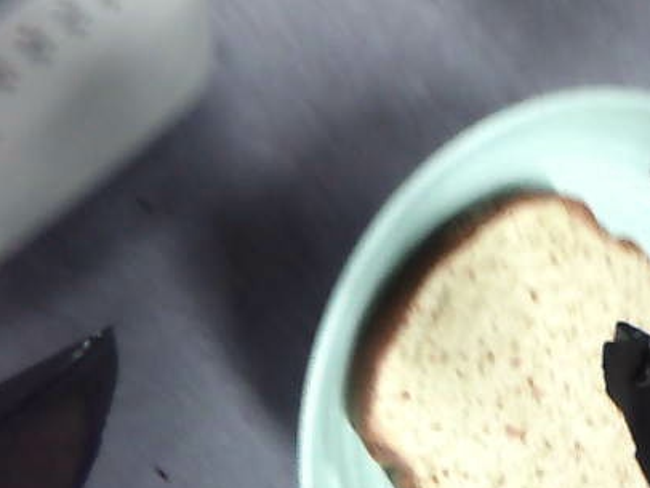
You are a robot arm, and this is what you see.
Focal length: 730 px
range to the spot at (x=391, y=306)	19.6 cm
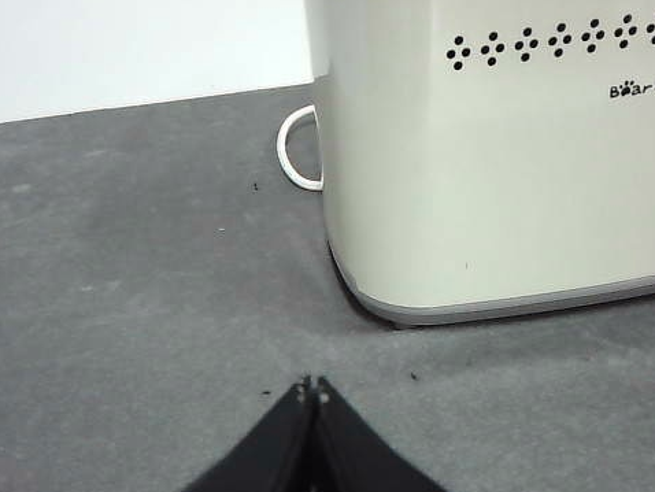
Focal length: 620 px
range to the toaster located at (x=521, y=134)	27.0 cm
